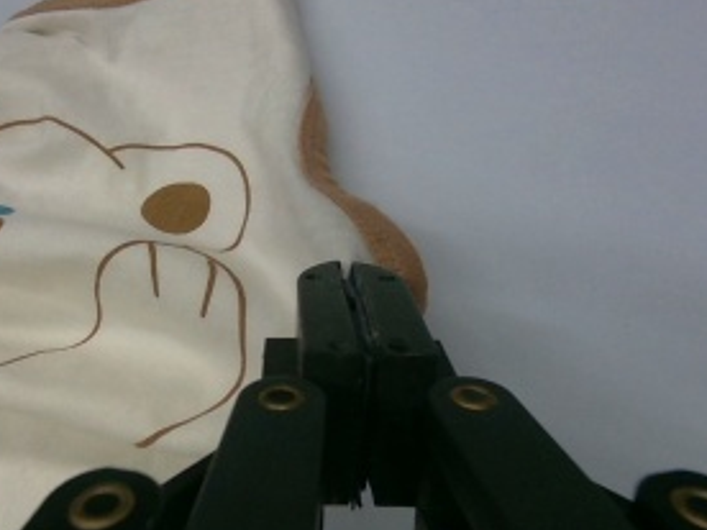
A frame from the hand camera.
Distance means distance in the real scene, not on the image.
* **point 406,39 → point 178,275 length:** 108 millimeters
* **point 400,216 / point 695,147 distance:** 75 millimeters
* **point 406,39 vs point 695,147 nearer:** point 695,147
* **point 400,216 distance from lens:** 151 millimeters
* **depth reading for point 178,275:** 133 millimeters
